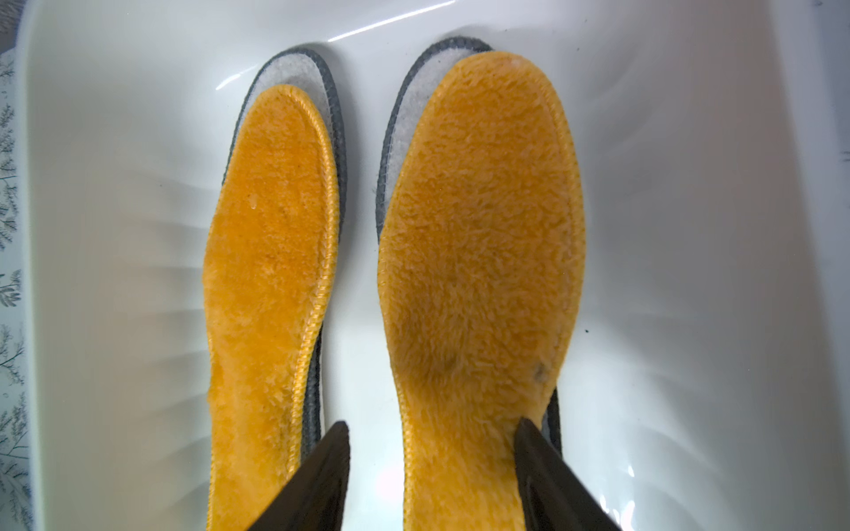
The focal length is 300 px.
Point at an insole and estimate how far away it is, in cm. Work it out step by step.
Pixel: (482, 236)
Edge pixels: (379, 292), (580, 289)
Apparent size = √((580 - 379)² + (292 - 289)²) = 201 px
True size ≈ 7.3 cm
Distance from the camera = focal length × true size / apparent size = 300 × 7.3 / 201 = 10.9 cm
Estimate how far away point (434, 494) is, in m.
0.104
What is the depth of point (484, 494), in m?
0.094
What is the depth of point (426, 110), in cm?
12.1
